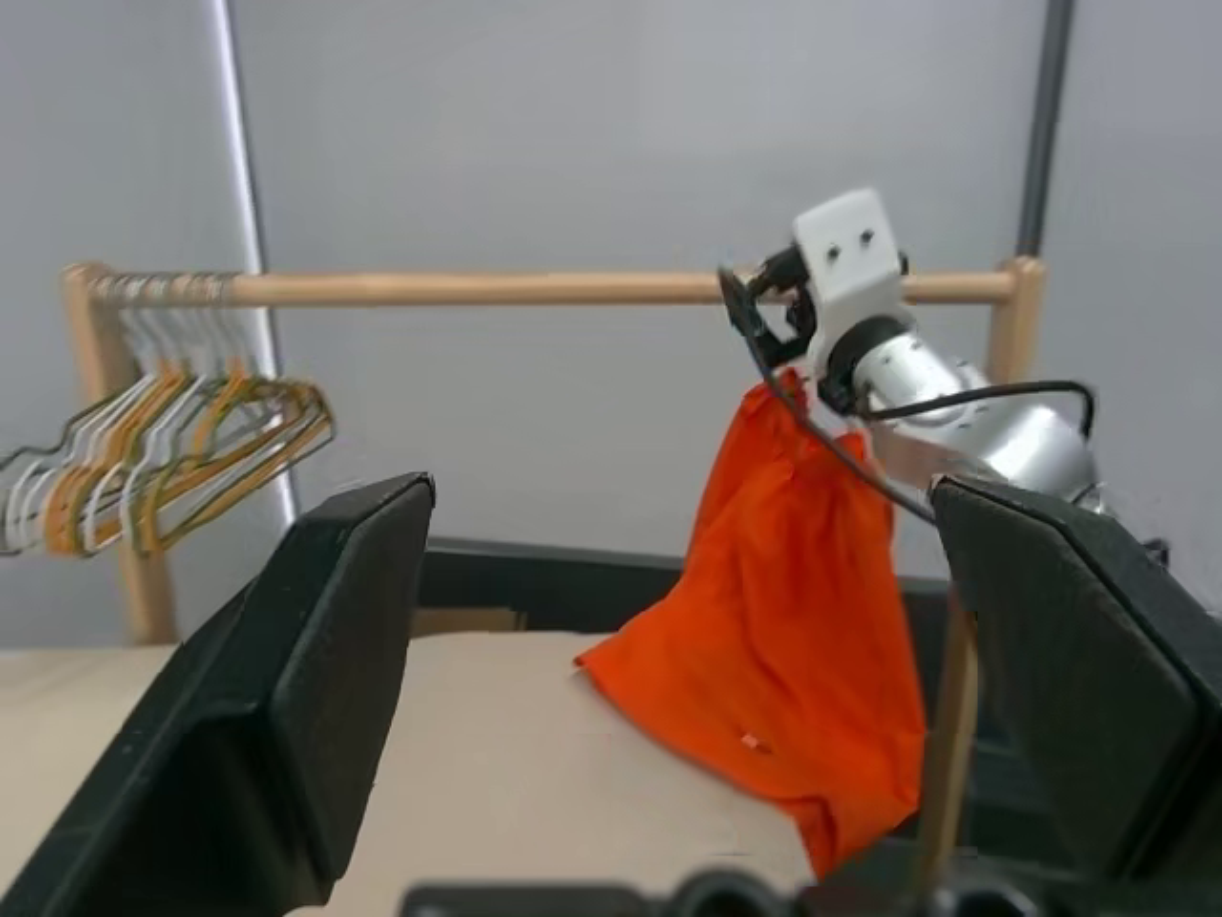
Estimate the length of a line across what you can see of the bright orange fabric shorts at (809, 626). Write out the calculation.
Actual size ~ 22.1 cm
Edge pixels: (699, 762), (893, 525)
Size in pixels = sqrt((893 - 699)**2 + (762 - 525)**2) = 306 px
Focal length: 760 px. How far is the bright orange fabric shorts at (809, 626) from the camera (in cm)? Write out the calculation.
Depth = focal length * actual size / size in pixels = 760 * 22.1 / 306 = 54.9 cm
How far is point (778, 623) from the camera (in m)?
0.58
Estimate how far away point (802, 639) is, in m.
0.58
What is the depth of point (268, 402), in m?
0.82
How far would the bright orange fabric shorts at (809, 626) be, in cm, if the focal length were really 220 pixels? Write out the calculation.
Depth = focal length * actual size / size in pixels = 220 * 22.1 / 306 = 15.9 cm
